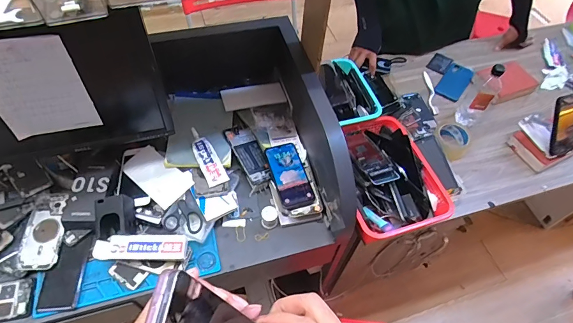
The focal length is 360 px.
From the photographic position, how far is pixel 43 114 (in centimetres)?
65.7

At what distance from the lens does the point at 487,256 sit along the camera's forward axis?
1564mm

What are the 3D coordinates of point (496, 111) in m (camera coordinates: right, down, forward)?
(0.609, -0.146, 1.045)

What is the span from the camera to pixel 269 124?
2.800 feet

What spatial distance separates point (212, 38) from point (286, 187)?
0.434 m

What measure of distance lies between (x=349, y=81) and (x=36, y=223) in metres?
0.788

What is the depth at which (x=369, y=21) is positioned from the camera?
110.2 cm

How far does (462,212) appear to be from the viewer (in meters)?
0.913

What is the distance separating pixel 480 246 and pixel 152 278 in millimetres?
1421

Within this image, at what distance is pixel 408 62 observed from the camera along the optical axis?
1.180m

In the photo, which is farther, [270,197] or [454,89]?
[454,89]

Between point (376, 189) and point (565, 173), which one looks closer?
point (376, 189)

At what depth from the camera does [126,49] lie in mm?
844

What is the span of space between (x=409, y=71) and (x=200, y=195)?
806 millimetres

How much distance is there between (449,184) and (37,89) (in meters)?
0.876

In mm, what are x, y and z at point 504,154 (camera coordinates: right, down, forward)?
(600, -20, 989)

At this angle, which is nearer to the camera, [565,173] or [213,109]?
[213,109]

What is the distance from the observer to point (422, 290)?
4.782 feet

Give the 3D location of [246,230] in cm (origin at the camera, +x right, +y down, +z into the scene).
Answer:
(-8.6, 14.9, 77.4)

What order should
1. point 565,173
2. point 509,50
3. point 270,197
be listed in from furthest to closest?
1. point 509,50
2. point 565,173
3. point 270,197

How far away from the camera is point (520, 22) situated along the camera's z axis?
1.226 meters

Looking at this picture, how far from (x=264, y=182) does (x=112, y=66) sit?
0.449 metres

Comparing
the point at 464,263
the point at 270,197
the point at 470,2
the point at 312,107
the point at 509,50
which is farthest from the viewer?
the point at 464,263
